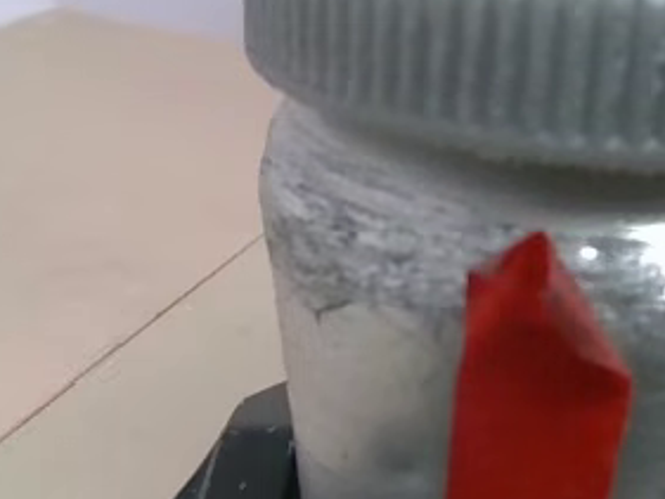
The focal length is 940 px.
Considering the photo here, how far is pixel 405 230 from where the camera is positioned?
0.057 m

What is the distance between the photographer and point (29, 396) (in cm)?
35.7

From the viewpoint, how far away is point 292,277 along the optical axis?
0.063m

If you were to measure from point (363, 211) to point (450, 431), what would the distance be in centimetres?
1.5

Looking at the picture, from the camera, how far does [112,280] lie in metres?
0.433

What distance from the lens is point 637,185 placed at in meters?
0.053

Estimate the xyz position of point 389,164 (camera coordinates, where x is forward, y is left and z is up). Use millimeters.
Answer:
(58, -4, 5)

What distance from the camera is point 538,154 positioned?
2.06 inches

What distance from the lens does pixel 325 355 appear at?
6.1 cm

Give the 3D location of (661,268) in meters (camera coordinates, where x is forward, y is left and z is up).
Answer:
(0.053, -0.019, -0.001)

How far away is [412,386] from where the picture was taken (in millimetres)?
58

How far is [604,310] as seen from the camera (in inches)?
2.09

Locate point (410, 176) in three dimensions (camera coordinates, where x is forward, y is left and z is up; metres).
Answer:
(0.057, -0.005, 0.004)
